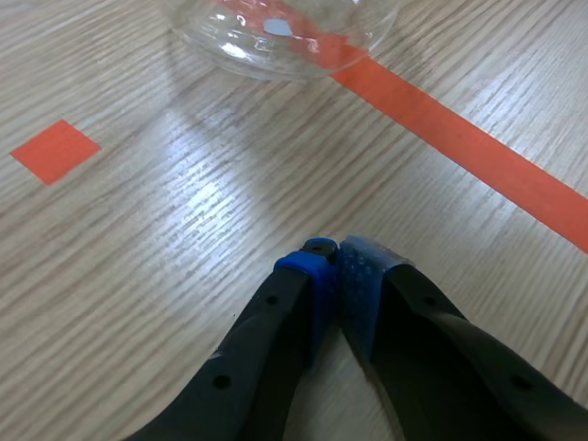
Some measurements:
measured distance pixel (401, 96) to pixel (373, 124) (cm) = 1.8
pixel (274, 212) depth estimate (cm) = 13.6
spatial distance pixel (274, 212) to pixel (49, 99) (cm) = 9.4
closest between pixel (184, 242) and pixel (401, 96) = pixel (184, 242)
